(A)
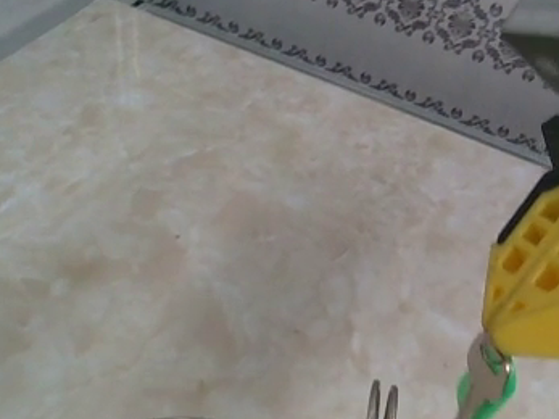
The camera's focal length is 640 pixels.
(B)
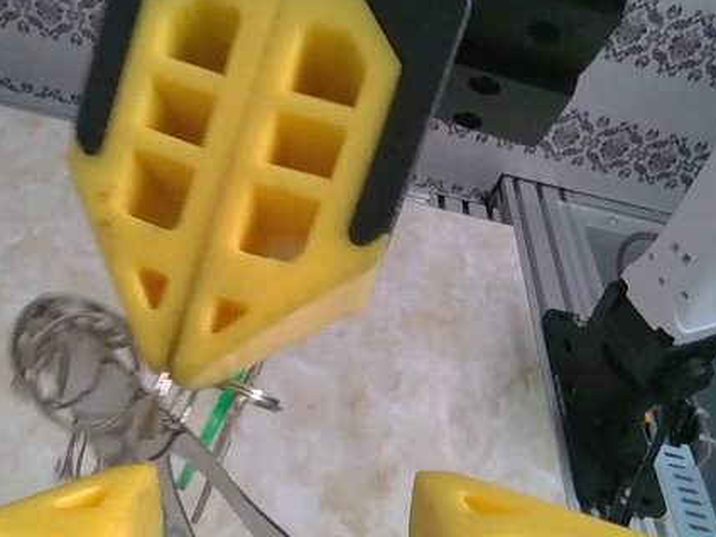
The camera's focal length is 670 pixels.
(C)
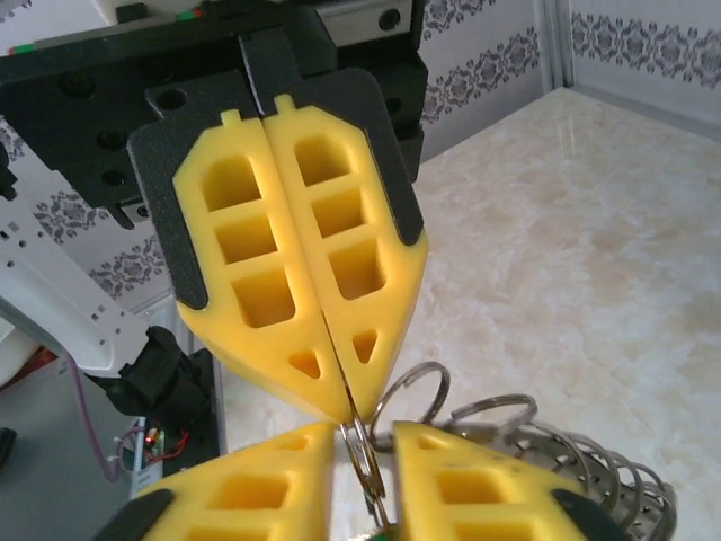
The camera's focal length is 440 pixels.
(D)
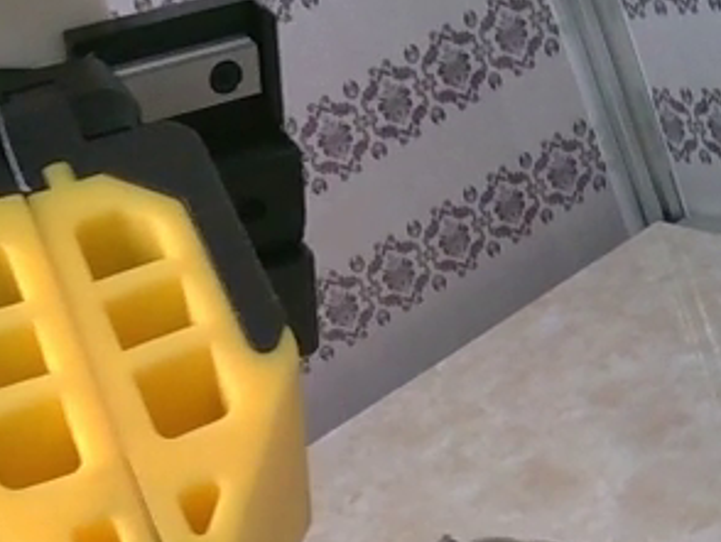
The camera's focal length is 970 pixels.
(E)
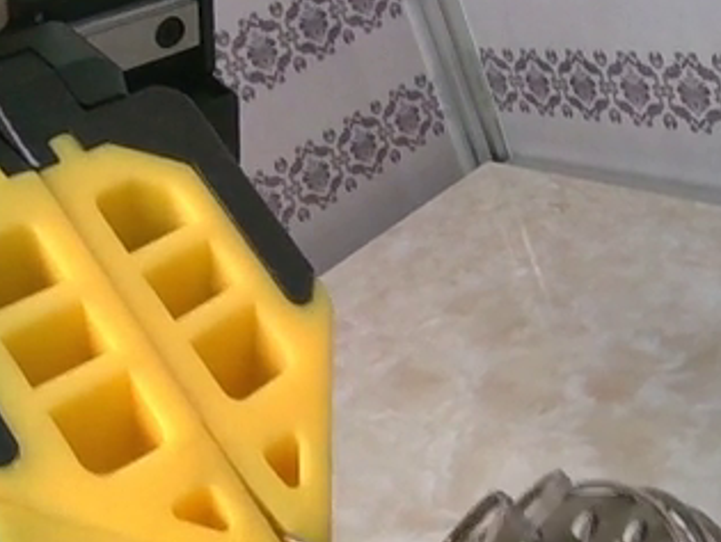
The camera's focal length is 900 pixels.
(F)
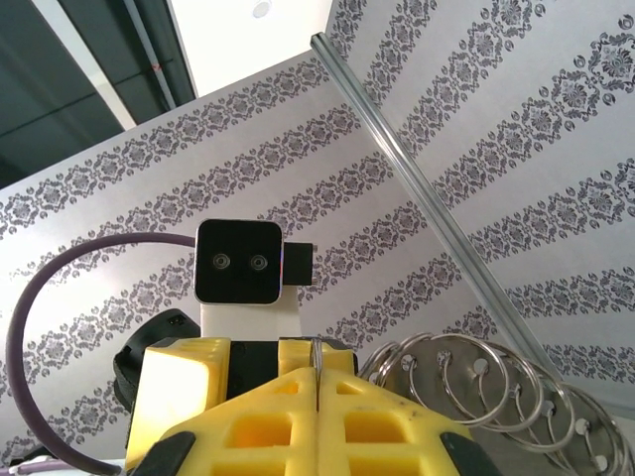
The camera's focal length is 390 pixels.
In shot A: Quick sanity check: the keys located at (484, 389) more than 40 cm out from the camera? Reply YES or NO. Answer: NO.
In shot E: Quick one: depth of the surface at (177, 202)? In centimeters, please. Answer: Approximately 12.1 cm.
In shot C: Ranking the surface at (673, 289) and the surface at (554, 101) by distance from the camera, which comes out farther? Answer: The surface at (554, 101).
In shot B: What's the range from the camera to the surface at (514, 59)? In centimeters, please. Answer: Approximately 13.6 cm.
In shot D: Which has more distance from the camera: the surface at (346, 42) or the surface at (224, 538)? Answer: The surface at (346, 42).
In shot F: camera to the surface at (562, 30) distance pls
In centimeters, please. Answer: Approximately 46.2 cm.
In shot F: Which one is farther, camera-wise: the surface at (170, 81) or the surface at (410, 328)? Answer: The surface at (170, 81).
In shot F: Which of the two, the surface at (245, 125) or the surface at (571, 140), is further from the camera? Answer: The surface at (245, 125).
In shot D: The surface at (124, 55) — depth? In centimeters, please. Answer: Approximately 16.1 cm.
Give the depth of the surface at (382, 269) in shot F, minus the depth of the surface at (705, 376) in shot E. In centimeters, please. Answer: 27.6 cm.
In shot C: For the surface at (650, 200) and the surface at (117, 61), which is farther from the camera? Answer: The surface at (650, 200).
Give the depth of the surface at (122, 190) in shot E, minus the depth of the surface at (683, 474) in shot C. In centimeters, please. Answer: -21.2 cm.
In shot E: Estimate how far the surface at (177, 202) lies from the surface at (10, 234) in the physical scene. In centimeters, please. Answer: Approximately 2.2 cm.
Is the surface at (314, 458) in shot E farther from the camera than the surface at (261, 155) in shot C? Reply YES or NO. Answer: YES.
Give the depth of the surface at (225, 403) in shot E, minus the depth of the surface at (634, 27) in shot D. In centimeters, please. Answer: -75.9 cm.
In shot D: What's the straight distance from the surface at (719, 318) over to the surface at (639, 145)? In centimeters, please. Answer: Approximately 23.9 cm.
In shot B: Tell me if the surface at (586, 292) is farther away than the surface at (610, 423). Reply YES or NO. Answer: YES.
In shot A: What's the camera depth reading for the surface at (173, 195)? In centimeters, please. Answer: Approximately 55.4 cm.
